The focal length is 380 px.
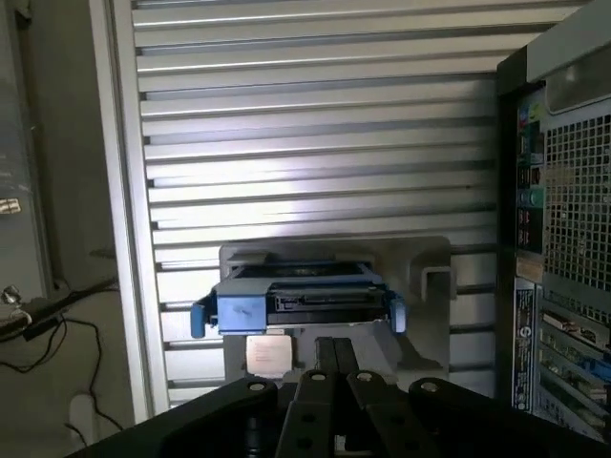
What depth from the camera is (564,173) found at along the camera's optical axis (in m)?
0.268

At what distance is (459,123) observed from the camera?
0.342 metres

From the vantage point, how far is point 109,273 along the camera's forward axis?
46.63 inches

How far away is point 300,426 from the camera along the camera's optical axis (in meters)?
0.082

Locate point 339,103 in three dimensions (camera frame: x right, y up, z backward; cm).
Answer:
(3.1, 11.8, -34.1)

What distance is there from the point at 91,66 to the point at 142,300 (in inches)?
41.78

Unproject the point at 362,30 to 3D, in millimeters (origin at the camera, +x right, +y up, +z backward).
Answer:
(51, 183, -335)

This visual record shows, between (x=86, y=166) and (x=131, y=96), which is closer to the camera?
(x=131, y=96)

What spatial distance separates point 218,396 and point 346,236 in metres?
0.267

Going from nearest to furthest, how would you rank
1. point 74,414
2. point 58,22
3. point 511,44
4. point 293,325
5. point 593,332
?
point 293,325 → point 593,332 → point 511,44 → point 58,22 → point 74,414

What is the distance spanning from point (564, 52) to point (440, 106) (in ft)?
0.350

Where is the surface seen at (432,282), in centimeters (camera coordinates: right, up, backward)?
(11.5, -4.4, -33.6)

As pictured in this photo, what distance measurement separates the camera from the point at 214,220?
1.160 feet

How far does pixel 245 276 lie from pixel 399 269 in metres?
0.156

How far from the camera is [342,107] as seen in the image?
13.44 inches

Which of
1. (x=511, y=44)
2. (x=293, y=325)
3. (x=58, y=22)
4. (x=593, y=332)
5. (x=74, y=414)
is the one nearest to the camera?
(x=293, y=325)

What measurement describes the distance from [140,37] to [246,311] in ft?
0.945

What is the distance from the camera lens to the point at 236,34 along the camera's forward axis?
0.338 m

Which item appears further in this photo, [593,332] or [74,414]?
[74,414]

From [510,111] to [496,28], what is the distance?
7.8 cm

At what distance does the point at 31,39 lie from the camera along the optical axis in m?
1.129

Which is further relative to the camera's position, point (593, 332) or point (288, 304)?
point (593, 332)

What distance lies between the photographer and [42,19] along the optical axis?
3.679 feet
